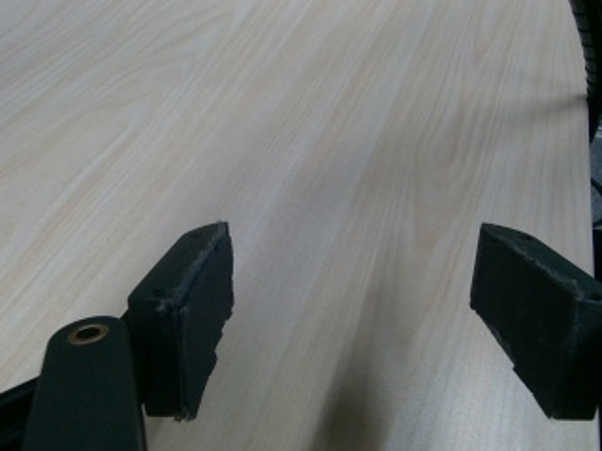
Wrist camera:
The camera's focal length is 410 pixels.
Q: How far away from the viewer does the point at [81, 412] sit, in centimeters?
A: about 5.3 centimeters
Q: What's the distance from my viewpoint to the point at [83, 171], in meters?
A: about 0.198 meters
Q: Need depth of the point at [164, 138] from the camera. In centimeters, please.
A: about 21.1 centimeters
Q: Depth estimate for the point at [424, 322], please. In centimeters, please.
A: about 15.3 centimeters
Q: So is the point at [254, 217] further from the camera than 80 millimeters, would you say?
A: yes
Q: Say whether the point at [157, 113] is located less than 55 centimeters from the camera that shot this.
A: yes
